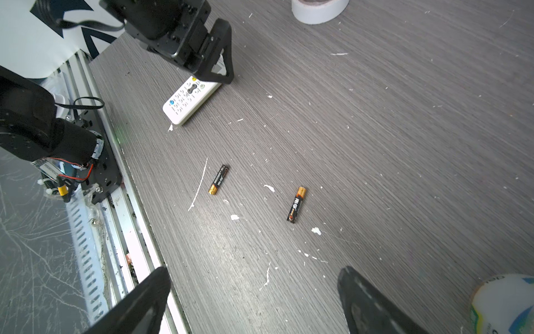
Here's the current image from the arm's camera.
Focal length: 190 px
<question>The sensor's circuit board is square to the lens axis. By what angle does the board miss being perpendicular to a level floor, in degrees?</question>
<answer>69</answer>
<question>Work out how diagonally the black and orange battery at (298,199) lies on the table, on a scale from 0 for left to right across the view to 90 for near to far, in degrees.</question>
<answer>66</answer>
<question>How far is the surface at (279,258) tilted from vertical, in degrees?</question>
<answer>90</answer>
